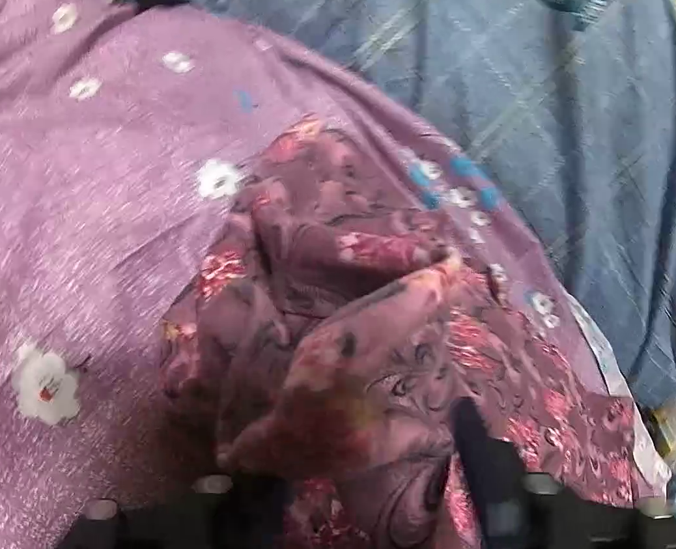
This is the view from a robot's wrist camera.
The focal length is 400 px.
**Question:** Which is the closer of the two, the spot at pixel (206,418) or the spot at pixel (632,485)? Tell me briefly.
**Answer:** The closer one is the spot at pixel (206,418).

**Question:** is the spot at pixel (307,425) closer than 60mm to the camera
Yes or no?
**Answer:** no

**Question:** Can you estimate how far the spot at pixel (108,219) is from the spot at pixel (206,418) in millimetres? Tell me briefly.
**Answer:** 84mm

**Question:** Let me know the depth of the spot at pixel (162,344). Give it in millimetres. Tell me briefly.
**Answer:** About 127mm.

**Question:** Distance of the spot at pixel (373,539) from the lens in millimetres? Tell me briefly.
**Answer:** Around 88mm.

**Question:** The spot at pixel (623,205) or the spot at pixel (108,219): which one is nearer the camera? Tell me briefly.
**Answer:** The spot at pixel (108,219) is in front.

